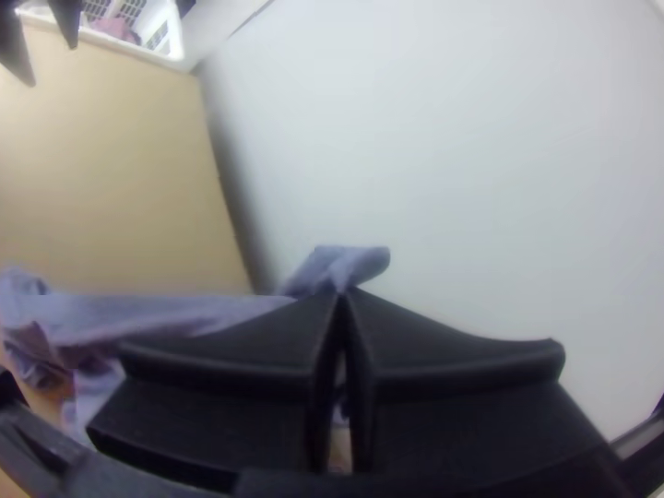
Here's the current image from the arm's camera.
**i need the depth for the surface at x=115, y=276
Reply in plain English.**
I'd estimate 0.410m.

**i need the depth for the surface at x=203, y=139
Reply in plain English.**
I'd estimate 0.686m.

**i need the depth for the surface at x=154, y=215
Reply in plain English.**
I'd estimate 0.511m.

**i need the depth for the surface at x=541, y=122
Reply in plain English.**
I'd estimate 0.506m.

